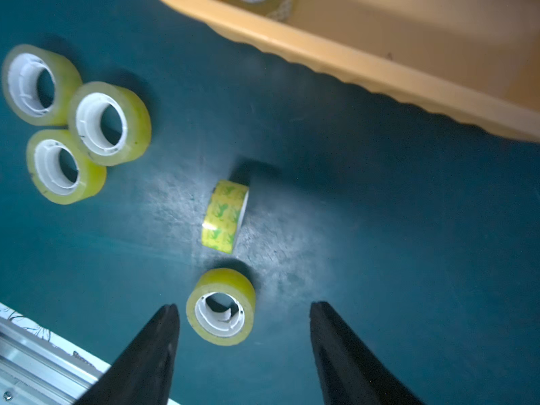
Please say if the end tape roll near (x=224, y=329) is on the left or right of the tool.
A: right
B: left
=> B
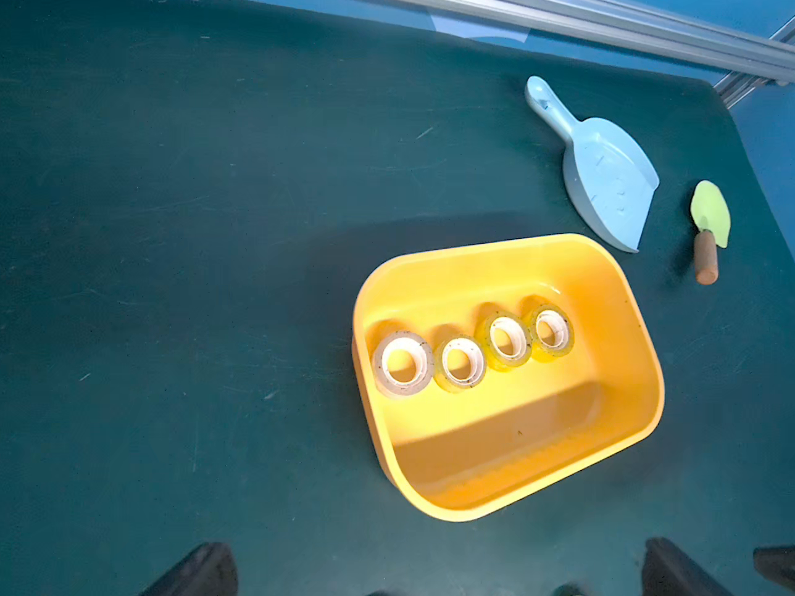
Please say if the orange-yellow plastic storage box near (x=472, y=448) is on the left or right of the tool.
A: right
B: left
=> A
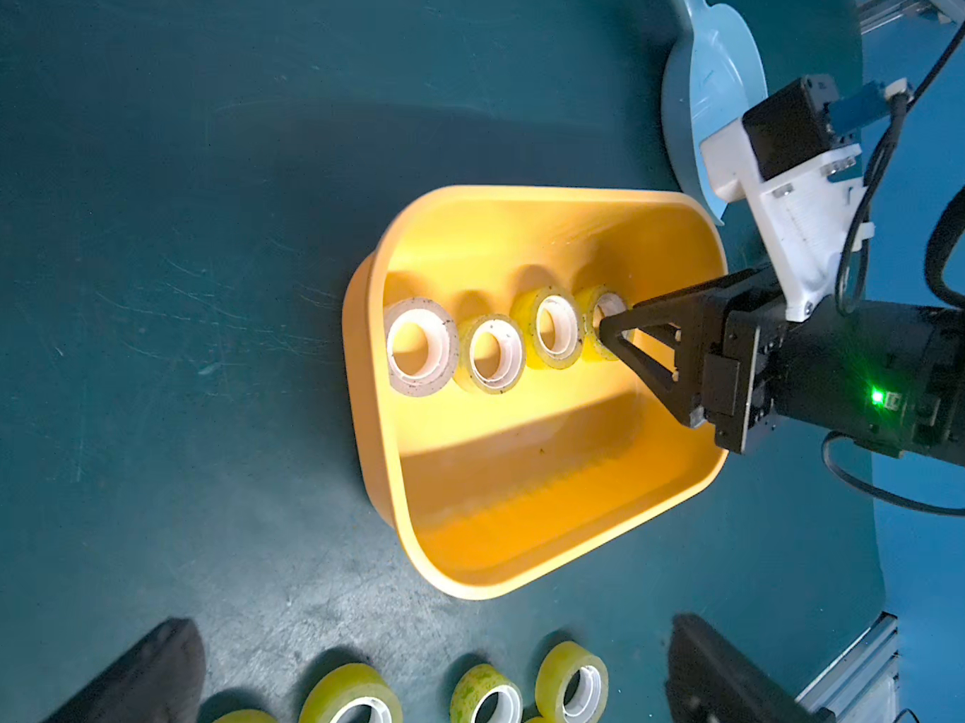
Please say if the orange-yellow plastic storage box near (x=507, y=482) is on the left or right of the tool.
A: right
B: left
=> A
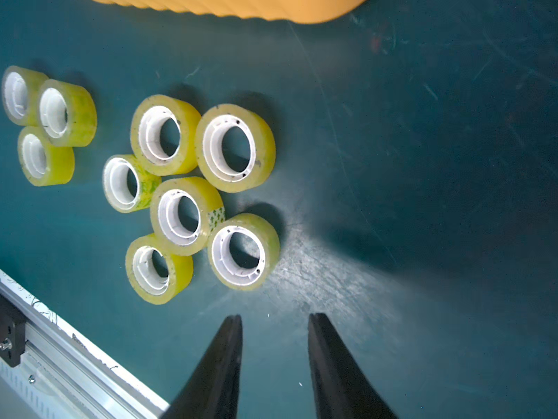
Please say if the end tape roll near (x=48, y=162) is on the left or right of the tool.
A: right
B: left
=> B
